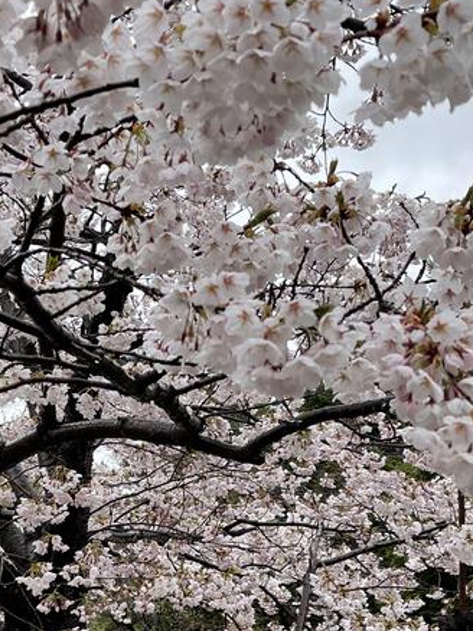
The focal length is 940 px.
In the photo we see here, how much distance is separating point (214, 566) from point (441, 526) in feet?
4.82

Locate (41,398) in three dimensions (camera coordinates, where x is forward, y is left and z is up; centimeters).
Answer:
(391, 82, -35)

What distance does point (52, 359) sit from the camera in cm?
238

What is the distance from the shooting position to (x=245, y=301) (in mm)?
2189

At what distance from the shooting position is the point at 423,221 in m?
2.36

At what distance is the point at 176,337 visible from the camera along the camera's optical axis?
2391 mm

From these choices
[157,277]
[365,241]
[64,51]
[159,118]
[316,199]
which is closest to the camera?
[64,51]

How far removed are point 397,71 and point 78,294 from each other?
2.69 m

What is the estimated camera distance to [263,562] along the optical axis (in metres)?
6.43

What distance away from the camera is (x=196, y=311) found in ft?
7.72

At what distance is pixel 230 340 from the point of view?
86.3 inches

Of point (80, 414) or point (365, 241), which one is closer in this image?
point (365, 241)

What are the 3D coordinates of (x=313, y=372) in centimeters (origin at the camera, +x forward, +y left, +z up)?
(212, -17, -13)

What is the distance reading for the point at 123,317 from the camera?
4891mm

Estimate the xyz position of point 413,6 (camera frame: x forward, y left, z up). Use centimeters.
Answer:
(199, -34, 58)

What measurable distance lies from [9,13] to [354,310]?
1.32m

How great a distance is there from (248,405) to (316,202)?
93cm

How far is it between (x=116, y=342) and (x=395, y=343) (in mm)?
2194

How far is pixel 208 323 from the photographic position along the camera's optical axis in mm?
2276

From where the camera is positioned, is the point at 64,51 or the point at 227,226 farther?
the point at 227,226

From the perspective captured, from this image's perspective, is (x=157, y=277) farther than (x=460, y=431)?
Yes

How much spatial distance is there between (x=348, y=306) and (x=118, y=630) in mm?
12348

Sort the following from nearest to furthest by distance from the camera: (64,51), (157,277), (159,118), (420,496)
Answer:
(64,51) → (159,118) → (157,277) → (420,496)
